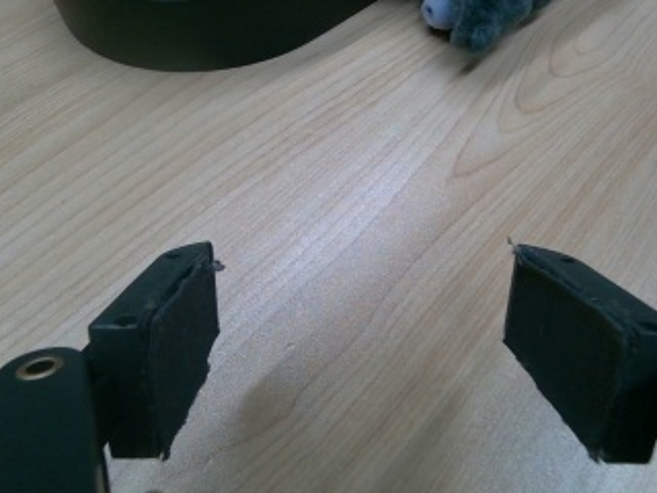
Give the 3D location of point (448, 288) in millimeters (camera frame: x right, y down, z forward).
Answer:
(36, 13, 136)

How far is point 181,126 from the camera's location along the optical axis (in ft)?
0.57

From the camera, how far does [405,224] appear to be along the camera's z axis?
0.15 metres

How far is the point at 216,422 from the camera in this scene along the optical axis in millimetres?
115

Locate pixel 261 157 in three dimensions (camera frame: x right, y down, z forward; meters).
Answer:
(-0.025, -0.033, 0.164)

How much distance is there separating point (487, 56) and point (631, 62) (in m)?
0.06

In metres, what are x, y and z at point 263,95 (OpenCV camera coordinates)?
(-0.027, -0.062, 0.183)

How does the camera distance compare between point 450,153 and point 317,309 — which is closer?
point 317,309

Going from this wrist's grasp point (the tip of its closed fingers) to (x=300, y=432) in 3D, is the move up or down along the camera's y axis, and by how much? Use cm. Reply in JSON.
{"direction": "down", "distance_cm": 4.0}

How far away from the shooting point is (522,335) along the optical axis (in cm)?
9.2

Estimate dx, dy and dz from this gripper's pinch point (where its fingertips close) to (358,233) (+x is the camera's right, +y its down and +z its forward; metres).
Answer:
(0.002, -0.012, 0.033)

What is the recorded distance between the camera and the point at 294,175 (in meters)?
0.16

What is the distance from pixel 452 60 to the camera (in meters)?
0.20

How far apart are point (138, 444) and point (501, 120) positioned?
0.17 meters

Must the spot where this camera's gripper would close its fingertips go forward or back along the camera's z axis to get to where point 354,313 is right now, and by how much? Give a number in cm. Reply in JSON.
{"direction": "forward", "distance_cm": 1.8}

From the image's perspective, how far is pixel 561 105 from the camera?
17.9cm

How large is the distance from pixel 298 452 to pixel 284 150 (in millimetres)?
103

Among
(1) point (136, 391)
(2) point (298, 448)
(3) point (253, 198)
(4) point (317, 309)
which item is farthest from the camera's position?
(3) point (253, 198)

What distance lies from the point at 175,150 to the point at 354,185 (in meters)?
0.07

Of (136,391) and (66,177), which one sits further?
(66,177)

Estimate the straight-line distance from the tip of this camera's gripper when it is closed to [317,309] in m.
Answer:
0.02

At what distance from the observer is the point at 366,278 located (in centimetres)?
13.8

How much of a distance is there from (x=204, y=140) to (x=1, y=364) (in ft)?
0.32

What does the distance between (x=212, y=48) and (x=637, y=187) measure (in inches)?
6.70

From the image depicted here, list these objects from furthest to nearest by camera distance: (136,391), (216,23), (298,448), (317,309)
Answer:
(216,23) > (317,309) > (298,448) > (136,391)

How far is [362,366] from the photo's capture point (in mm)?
123
